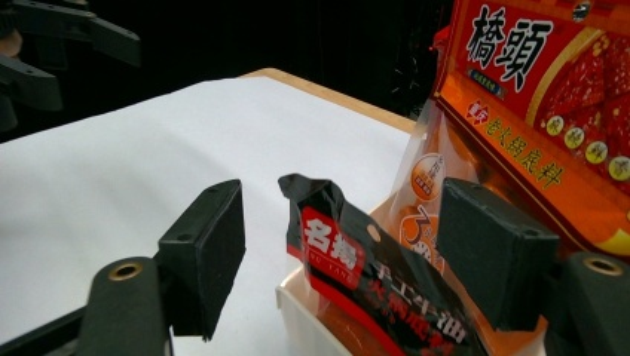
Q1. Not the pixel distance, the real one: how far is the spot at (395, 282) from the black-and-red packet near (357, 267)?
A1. 2.0 cm

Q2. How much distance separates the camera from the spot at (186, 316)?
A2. 6.8 cm

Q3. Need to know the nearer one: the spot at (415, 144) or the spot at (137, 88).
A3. The spot at (415, 144)

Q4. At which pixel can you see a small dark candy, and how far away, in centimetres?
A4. Small dark candy not found

